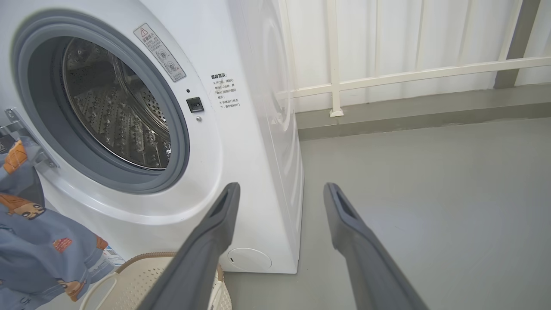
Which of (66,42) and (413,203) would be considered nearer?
(66,42)

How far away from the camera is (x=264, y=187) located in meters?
0.363

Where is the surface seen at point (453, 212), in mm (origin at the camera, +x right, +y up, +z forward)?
(492, -161, 576)

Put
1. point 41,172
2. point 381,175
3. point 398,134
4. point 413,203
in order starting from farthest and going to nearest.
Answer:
point 398,134 → point 381,175 → point 413,203 → point 41,172

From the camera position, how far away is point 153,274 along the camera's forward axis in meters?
0.519

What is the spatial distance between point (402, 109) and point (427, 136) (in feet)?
0.657

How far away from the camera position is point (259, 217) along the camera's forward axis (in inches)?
16.04

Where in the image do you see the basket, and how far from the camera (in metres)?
(142,280), 0.512 metres

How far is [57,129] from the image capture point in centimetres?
40.9

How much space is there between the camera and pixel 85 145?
0.454m

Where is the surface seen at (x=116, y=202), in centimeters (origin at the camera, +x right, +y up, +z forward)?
(-36.2, -11.0, 47.8)

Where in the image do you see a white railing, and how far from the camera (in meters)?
(387, 79), 1.006 meters

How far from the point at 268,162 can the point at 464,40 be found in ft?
3.556

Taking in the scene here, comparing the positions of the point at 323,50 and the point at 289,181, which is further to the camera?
the point at 323,50

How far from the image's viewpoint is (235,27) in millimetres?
247

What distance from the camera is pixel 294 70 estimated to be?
1.039 m

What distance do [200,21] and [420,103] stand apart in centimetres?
114.4

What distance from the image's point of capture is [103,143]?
498 millimetres

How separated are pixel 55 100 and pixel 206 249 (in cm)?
55.4
